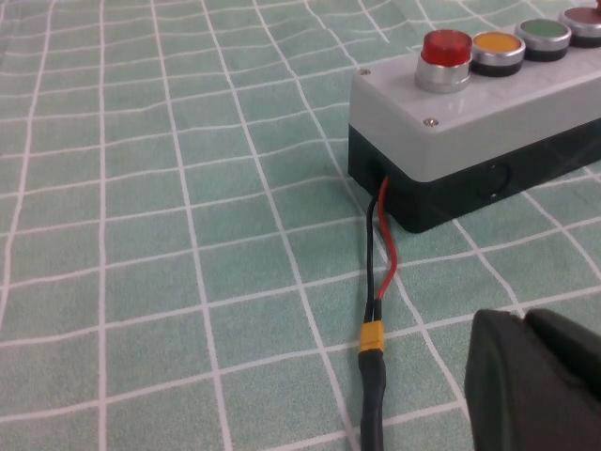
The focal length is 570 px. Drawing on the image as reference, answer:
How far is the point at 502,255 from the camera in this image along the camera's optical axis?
11.57 inches

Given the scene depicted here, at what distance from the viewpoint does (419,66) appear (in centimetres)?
28.9

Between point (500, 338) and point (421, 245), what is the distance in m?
0.203

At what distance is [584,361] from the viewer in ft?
0.306

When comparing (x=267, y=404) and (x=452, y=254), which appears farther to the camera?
(x=452, y=254)

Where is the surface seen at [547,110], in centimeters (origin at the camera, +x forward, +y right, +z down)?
(29.5, 12.9, -6.3)

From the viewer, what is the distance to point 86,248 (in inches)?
12.21

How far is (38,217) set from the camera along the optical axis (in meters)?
0.330

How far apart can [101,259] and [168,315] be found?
57 millimetres

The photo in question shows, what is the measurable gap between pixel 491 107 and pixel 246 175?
0.148 m

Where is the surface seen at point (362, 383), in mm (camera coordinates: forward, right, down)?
(242, 29, 64)

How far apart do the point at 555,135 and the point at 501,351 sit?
0.251m

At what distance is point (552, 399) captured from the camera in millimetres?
83

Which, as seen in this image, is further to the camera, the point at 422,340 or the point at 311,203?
the point at 311,203

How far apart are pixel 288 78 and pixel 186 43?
0.364ft

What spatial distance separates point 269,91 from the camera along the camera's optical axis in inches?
16.76

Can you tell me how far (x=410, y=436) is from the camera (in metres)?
0.224

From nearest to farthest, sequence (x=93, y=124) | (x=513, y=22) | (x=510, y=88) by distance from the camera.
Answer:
(x=510, y=88), (x=93, y=124), (x=513, y=22)

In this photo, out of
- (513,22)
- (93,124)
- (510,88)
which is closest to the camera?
(510,88)

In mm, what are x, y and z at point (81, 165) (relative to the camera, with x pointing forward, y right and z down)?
(367, -136, -43)

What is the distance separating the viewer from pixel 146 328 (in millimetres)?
268

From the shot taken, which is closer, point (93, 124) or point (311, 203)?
point (311, 203)
